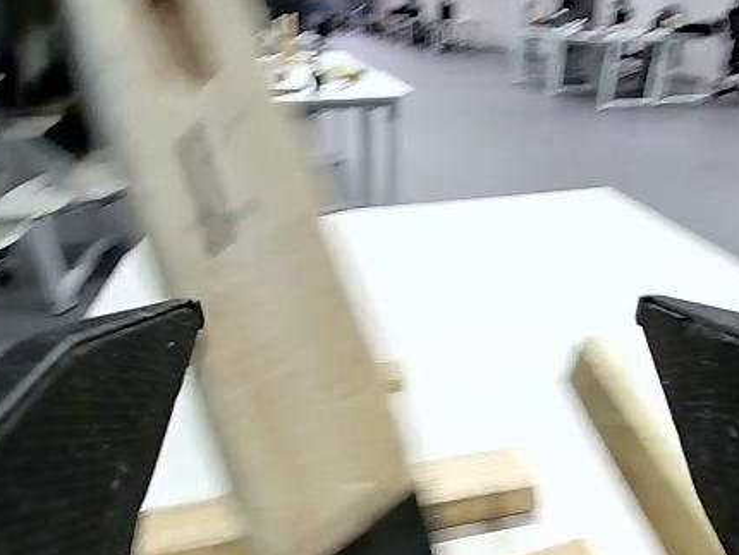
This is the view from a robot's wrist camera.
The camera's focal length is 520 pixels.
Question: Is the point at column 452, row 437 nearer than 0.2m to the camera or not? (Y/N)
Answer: N.

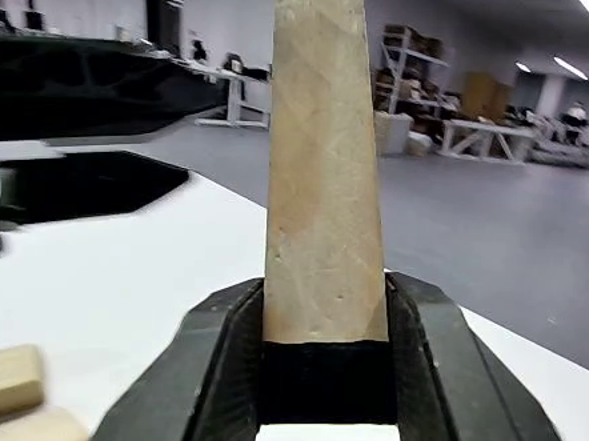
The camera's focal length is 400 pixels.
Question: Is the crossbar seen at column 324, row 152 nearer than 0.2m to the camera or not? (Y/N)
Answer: Y.

